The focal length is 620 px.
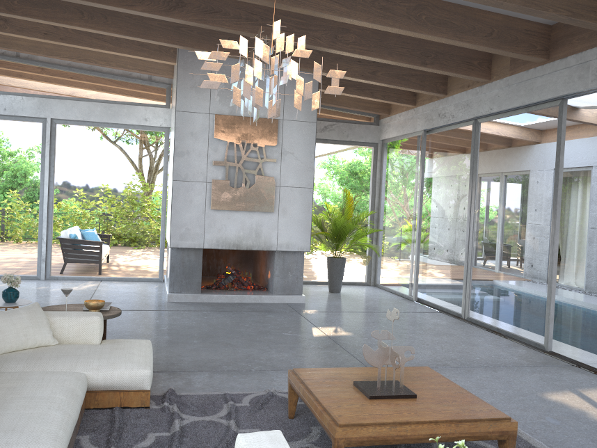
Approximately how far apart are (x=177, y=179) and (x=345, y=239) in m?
3.08

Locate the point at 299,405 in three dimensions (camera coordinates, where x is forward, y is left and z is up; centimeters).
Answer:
(447, -1, -132)

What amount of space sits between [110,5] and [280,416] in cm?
480

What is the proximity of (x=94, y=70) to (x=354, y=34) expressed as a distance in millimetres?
5078

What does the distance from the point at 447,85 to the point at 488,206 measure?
2.02 metres

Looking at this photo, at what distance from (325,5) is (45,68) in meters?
6.11

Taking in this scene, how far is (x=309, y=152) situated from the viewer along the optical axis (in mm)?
9078

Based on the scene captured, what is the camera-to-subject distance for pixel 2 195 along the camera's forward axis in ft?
33.2

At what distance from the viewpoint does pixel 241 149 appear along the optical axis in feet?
28.9

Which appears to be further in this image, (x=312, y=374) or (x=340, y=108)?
(x=340, y=108)

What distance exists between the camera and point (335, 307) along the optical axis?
29.4 feet

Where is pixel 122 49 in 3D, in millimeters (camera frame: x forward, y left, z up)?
(8856, 2532, 2512)

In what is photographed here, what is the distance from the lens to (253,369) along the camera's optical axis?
540 cm

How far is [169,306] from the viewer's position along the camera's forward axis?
328 inches

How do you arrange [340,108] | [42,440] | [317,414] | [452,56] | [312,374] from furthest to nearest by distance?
[340,108]
[452,56]
[312,374]
[317,414]
[42,440]

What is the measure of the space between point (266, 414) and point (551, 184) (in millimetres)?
4272

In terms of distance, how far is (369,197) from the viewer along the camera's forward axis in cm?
1159

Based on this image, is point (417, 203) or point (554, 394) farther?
point (417, 203)

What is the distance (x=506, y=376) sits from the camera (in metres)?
5.61

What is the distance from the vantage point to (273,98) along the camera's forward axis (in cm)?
331

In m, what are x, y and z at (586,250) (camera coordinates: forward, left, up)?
(12.27, -5.72, -0.52)

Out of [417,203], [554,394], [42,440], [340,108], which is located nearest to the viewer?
[42,440]
